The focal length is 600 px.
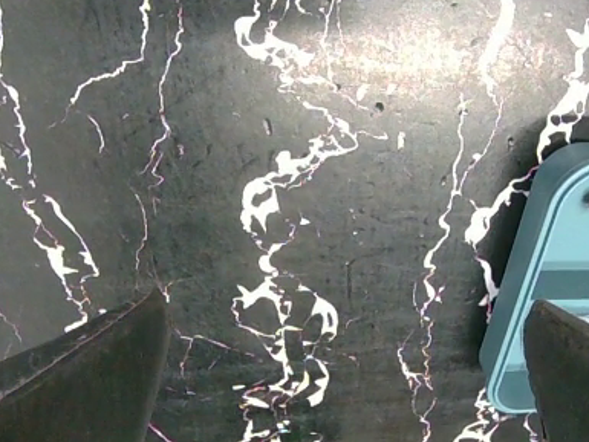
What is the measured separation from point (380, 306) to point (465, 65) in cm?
12.9

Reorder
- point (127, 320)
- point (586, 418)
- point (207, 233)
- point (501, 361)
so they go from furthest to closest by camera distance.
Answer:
point (501, 361) > point (207, 233) > point (127, 320) > point (586, 418)

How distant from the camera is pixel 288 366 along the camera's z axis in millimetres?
322

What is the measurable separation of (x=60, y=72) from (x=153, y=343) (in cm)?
13.1

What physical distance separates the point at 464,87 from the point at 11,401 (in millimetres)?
210

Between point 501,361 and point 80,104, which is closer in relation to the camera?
point 80,104

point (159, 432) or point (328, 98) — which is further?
point (159, 432)

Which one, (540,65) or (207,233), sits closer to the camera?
(540,65)

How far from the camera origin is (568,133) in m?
0.262

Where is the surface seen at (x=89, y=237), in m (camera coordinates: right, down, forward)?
(-0.088, 0.007, 0.268)

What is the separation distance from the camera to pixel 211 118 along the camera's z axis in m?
0.244

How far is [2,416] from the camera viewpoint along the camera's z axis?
8.3 centimetres

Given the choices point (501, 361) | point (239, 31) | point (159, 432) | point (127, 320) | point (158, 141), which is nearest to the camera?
point (127, 320)

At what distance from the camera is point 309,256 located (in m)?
0.285

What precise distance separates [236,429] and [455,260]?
0.158 meters

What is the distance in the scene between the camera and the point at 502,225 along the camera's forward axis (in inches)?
11.28

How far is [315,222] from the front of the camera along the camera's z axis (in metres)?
0.275

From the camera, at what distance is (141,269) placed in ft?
0.916

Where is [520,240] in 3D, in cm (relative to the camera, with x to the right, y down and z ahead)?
(10.8, 0.9, 27.8)

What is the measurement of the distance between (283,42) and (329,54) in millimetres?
18

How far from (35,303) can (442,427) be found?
0.796ft

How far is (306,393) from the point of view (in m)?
0.336

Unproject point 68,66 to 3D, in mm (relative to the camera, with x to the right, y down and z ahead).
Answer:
(-82, -57, 228)
